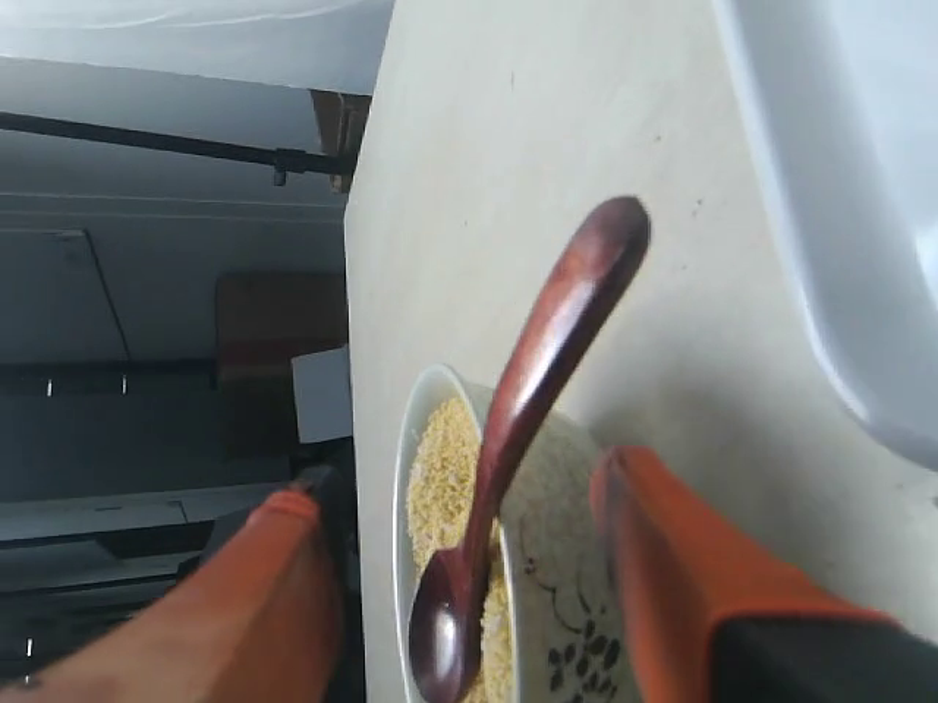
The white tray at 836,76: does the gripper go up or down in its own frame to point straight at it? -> Up.
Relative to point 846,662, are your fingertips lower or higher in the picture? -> Higher.
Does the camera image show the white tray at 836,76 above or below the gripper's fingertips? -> Above.
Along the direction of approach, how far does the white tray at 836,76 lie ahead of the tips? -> 47 millimeters.
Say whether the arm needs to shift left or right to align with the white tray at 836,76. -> Right.
